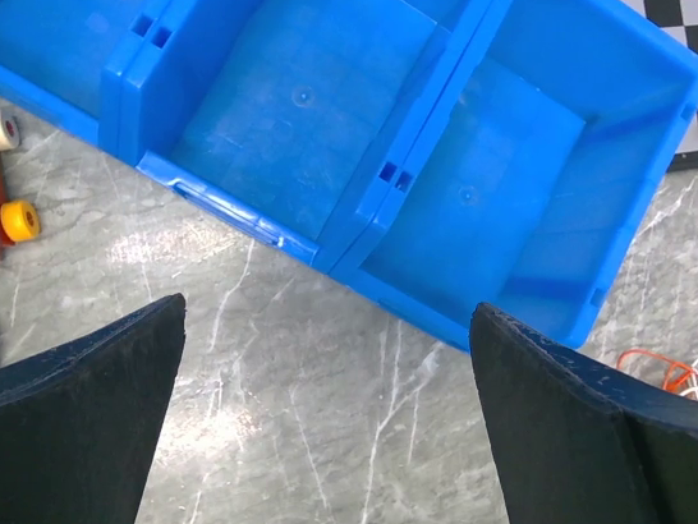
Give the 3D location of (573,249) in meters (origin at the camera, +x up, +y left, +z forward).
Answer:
(0.008, -0.156, 0.346)

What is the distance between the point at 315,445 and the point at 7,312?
0.796 feet

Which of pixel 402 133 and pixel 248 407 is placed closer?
pixel 402 133

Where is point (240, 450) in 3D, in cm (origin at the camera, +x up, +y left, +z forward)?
(-14.2, 8.1, 37.8)

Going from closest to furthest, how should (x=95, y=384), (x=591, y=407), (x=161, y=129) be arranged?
(x=591, y=407)
(x=95, y=384)
(x=161, y=129)

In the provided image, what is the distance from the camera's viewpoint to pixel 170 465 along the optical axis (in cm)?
36.9

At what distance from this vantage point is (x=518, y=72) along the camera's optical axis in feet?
1.312

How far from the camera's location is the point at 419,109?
11.19 inches

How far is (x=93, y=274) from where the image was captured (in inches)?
14.12

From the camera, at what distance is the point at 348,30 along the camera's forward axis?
38.8 centimetres

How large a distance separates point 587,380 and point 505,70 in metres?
0.371

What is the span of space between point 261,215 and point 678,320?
1.239 feet

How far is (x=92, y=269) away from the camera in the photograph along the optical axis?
1.176ft

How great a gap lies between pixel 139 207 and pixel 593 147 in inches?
13.73

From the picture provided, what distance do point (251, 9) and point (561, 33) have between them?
222 mm

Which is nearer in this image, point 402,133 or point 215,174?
point 402,133

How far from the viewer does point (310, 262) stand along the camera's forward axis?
0.328 meters

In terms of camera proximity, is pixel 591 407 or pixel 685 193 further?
pixel 685 193

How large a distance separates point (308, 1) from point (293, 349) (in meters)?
0.269

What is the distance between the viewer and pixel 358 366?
39.3 centimetres

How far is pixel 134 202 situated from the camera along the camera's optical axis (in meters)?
0.363

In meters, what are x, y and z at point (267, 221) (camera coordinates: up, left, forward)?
(0.026, 0.052, 0.323)

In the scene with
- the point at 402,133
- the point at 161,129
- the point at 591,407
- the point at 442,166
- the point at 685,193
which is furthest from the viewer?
the point at 685,193
